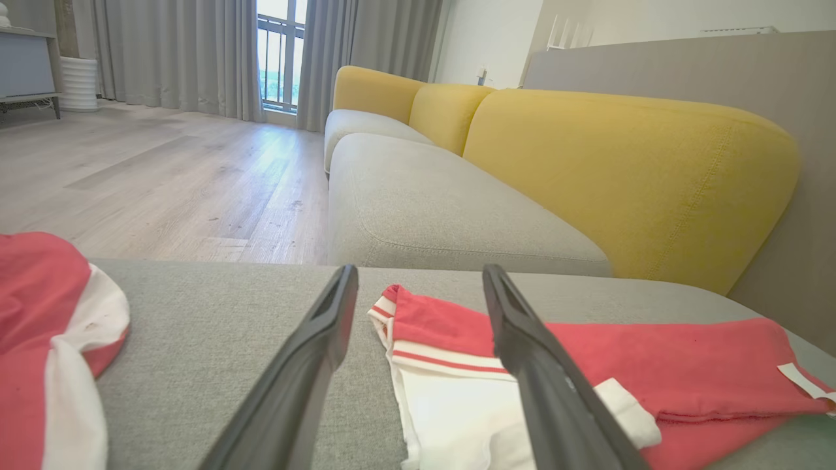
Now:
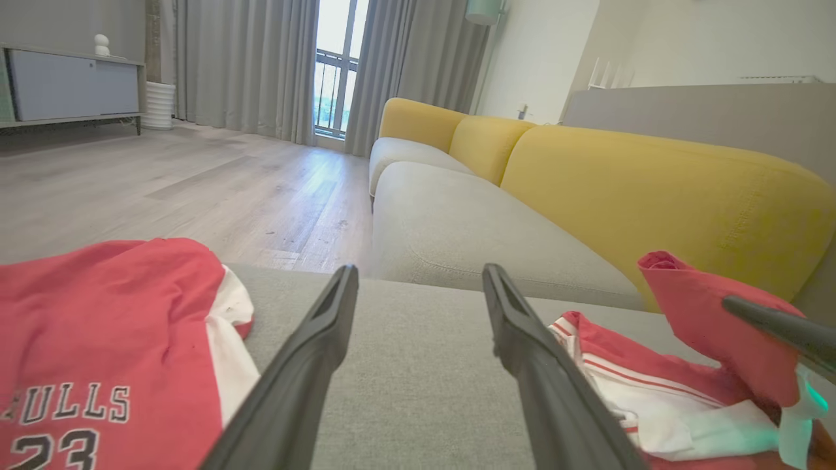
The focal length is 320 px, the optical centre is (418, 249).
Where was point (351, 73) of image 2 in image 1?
[298, 40]
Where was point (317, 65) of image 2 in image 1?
[260, 33]
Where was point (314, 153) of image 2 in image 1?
[263, 130]
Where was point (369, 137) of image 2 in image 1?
[323, 110]
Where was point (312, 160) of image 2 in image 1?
[261, 137]
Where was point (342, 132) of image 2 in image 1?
[293, 106]
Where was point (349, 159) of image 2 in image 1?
[302, 135]
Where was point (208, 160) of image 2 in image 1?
[140, 142]
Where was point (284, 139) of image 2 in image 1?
[229, 116]
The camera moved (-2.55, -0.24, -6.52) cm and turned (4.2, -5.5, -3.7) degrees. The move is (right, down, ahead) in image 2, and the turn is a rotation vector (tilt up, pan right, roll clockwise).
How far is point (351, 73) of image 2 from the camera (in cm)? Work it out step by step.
Match in image 1: (298, 40)
Lens distortion: small
With the camera's turn undone = (298, 40) rotated by (-4.2, 5.5, 3.7) degrees = (348, 71)
Shift in x = 348 - 351 = -3 px, too small to triangulate
Estimated depth ≈ 332.7 cm
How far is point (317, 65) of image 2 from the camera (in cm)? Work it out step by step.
Match in image 1: (260, 33)
Lens distortion: small
With the camera's turn undone = (260, 33) rotated by (-4.2, 5.5, 3.7) degrees = (315, 65)
Shift in x = 315 - 317 = -2 px, too small to triangulate
Estimated depth ≈ 324.9 cm
